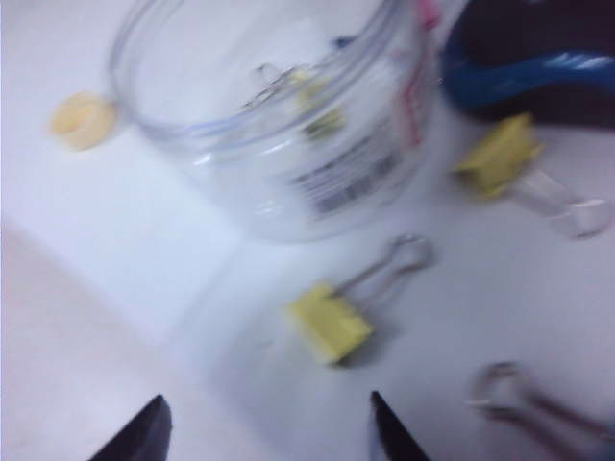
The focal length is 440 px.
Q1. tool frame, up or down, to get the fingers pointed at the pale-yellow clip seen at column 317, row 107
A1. It's up in the gripper's frame.

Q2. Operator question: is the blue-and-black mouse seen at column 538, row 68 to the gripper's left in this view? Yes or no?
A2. no

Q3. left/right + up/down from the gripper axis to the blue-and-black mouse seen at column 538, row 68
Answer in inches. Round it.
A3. Go 3 inches right and 2 inches up.

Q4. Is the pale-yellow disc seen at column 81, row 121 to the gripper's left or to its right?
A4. Left, no doubt.

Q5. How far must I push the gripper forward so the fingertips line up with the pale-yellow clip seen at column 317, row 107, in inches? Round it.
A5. Roughly 2 inches.

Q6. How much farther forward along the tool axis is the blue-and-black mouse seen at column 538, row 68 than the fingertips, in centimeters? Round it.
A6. Estimated 8 centimeters.

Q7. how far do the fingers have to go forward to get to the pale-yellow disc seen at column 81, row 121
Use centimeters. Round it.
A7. 18 centimeters.

